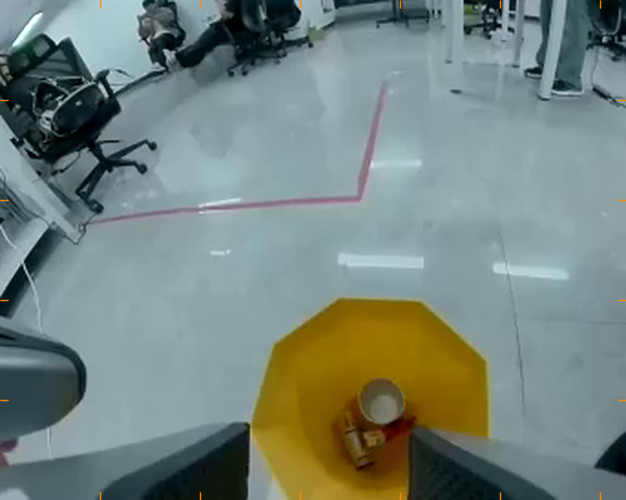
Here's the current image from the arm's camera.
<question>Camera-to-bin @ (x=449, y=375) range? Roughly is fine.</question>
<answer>27 cm.</answer>
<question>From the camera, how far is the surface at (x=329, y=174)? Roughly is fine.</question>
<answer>100 cm.</answer>
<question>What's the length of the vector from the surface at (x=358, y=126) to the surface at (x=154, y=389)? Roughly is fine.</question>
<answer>126 cm.</answer>
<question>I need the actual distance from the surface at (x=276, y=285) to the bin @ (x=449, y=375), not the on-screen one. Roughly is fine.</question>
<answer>51 cm.</answer>
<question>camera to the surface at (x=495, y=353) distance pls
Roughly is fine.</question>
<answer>45 cm.</answer>
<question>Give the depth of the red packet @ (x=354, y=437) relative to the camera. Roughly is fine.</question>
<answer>38 cm.</answer>
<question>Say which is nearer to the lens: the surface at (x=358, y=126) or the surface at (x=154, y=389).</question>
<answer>The surface at (x=154, y=389).</answer>
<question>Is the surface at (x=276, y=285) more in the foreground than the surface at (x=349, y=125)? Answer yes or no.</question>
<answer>Yes.</answer>
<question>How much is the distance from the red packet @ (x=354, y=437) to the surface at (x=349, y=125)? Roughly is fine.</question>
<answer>126 cm.</answer>
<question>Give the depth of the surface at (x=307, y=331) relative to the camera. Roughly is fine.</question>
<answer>30 cm.</answer>
